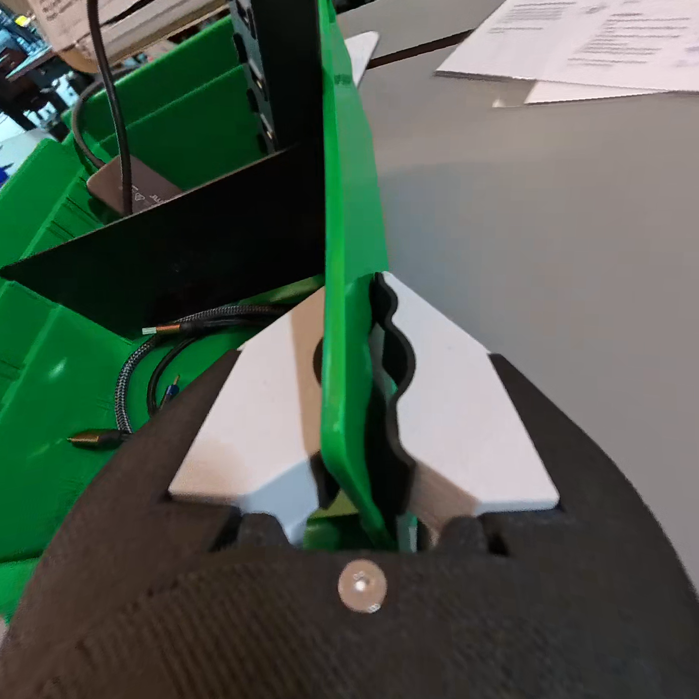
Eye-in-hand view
Input: Please estimate how far the thin green bin wall seen at 346,348 lies from the spot at 217,35. (in centimeters)
Output: It's about 25.3 centimeters.
Input: how far away is the thin green bin wall seen at 346,348 from the camera in this shot
(in centimeters)
Output: Estimated at 8.9 centimeters.
Input: I want to know how far the spot at 540,302 is from the camera. (in centimeters)
Output: About 19.6 centimeters from the camera.
Input: what depth is the spot at 79,104 at
(in centimeters)
Output: Roughly 26.0 centimeters.
Input: Guess how far the spot at 445,294 is from the lens. (in centimeters)
Output: Roughly 22.5 centimeters.
Input: Quick one: depth of the spot at 74,80? (in centimeters)
Output: The depth is 300.2 centimeters.
Input: Distance of the spot at 192,349 from the lens? (in centimeters)
Output: Approximately 24.9 centimeters.
